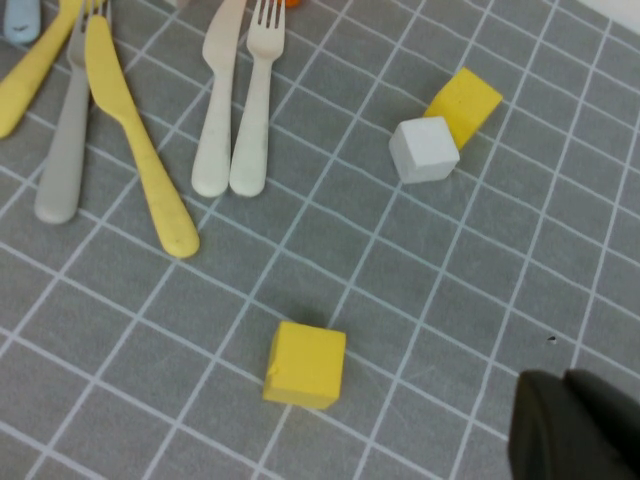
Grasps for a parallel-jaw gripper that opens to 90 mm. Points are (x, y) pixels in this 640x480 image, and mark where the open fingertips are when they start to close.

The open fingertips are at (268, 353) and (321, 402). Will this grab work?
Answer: No

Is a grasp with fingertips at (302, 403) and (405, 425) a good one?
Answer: No

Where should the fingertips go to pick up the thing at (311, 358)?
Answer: [[247, 361], [349, 381]]

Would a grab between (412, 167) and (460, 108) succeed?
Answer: No

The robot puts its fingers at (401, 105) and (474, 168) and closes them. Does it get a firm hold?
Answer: Yes

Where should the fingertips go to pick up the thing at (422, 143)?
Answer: [[406, 110], [466, 166]]

